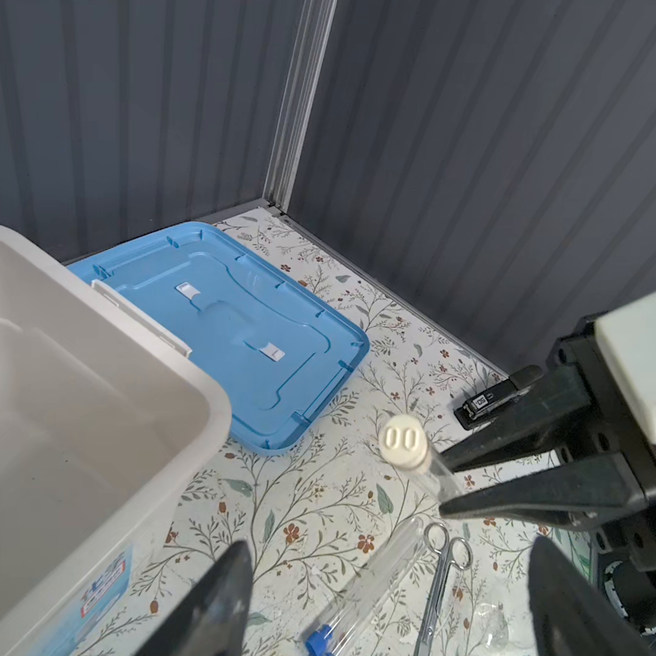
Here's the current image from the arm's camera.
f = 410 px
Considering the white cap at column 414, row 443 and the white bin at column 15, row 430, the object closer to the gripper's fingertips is the white cap.
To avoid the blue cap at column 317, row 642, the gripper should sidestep right.
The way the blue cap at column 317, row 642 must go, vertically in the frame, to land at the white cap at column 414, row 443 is up.
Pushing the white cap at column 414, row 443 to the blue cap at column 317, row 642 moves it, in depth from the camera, farther
